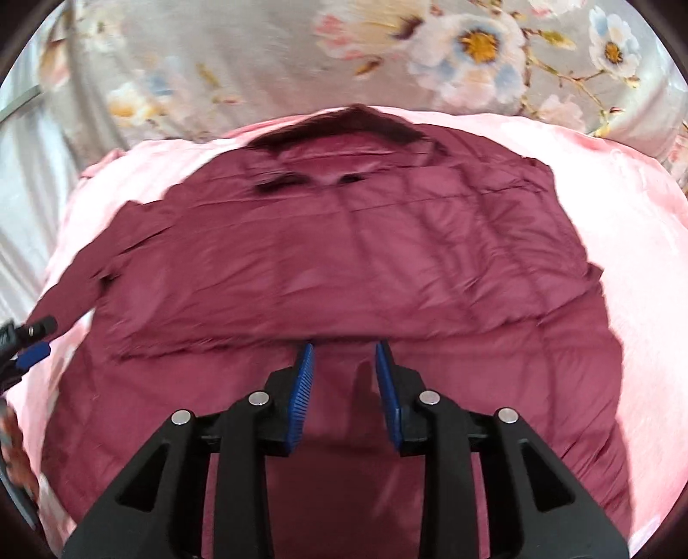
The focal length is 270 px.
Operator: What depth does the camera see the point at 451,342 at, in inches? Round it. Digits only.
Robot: 6
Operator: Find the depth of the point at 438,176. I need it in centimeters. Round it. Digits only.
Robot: 23
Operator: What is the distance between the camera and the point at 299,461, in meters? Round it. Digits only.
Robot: 0.11
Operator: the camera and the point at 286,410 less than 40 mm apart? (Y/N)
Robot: N
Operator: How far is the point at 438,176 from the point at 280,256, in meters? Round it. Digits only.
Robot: 0.16
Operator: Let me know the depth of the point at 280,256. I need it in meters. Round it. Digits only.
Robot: 0.22
